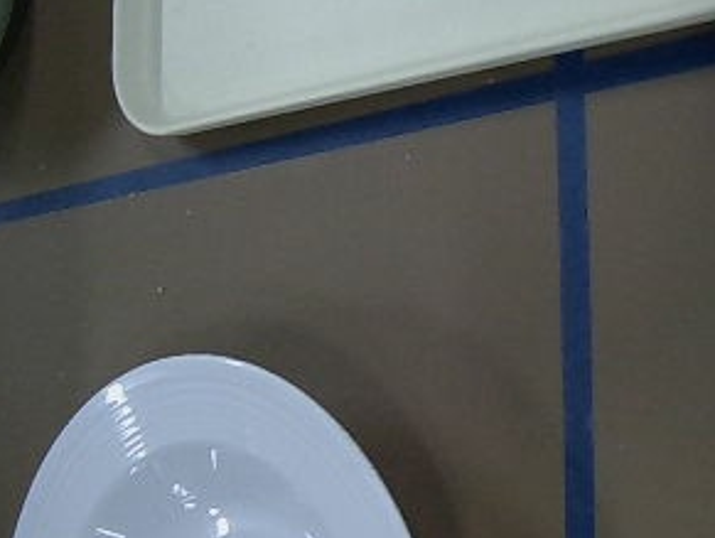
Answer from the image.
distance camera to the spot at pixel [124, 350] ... 48 cm
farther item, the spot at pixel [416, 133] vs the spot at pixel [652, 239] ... the spot at pixel [416, 133]
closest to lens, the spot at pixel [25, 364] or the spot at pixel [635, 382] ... the spot at pixel [635, 382]
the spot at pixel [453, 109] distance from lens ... 37 cm
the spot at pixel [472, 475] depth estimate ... 35 cm
